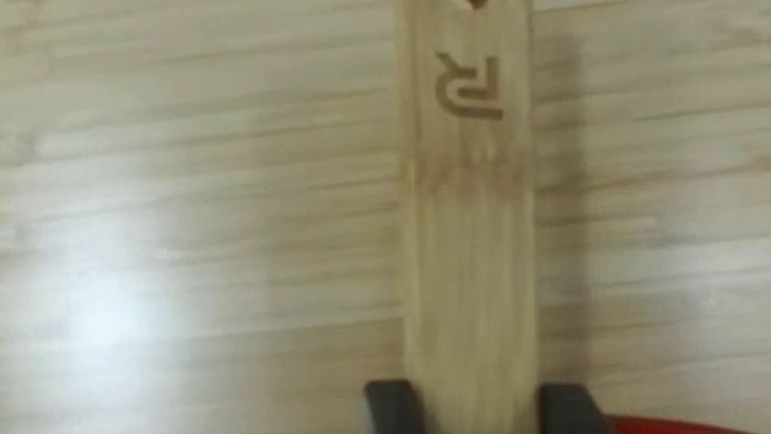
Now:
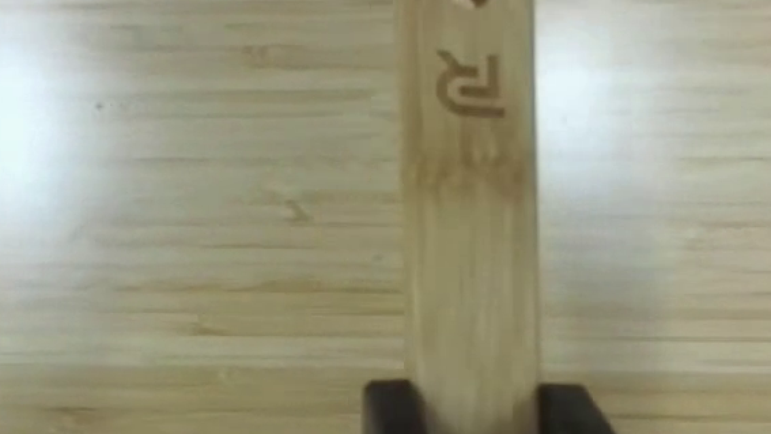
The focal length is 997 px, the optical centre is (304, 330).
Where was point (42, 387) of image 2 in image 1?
hidden
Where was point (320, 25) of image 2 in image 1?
out of view
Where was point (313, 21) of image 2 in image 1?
out of view
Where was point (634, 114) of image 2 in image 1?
out of view
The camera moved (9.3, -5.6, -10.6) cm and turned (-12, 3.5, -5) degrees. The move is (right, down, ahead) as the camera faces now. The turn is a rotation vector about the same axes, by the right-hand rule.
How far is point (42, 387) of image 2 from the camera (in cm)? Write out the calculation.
Same point in image 1: hidden, so can't triangulate
Estimated depth ≈ 31.1 cm
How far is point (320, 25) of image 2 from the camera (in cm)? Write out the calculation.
Same point in image 1: out of view, so can't triangulate
Estimated depth ≈ 30.2 cm
